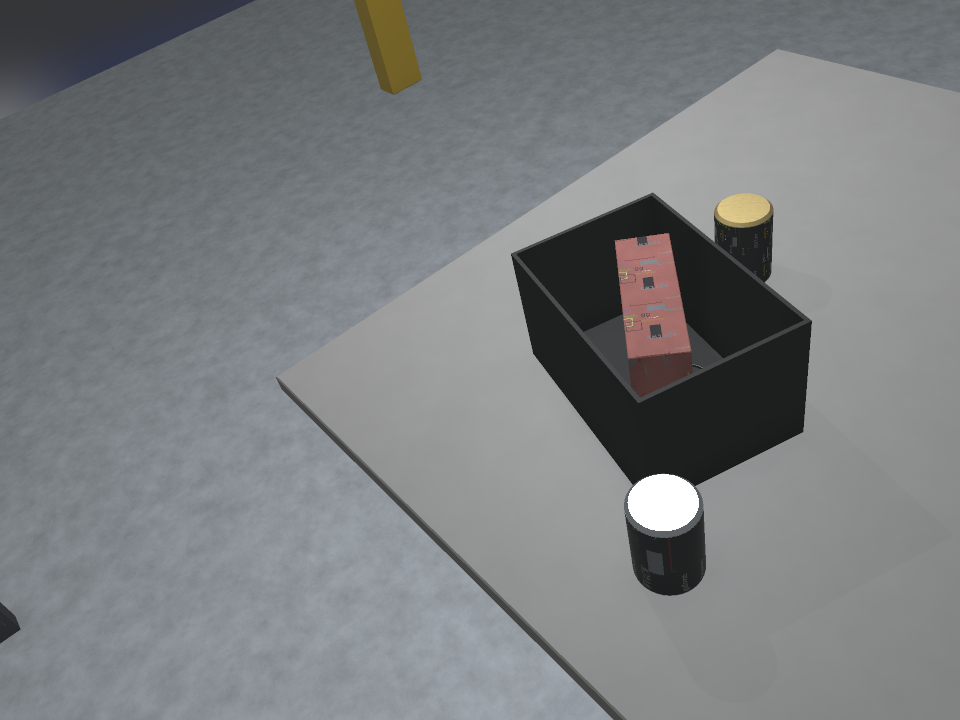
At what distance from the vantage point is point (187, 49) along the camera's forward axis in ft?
15.452

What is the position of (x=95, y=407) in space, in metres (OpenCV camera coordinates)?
(-1.170, 0.145, 2.602)

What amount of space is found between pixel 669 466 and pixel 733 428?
80mm

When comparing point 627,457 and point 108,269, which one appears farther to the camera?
point 108,269

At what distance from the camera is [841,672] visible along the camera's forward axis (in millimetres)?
771

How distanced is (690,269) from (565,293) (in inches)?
6.32

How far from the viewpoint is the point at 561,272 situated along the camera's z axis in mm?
1086

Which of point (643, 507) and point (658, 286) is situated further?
point (658, 286)

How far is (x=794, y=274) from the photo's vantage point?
1.164 meters

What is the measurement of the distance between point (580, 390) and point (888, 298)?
0.430 metres

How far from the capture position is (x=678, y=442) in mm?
889

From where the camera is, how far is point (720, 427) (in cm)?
90.3

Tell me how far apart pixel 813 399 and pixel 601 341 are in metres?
0.277

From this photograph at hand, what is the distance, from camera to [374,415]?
1.134 metres

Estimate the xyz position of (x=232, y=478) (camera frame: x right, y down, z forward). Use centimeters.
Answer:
(-65.6, 31.4, 226.7)

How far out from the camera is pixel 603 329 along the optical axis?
1.159 m

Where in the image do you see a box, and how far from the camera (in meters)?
(652,313), 0.922 meters
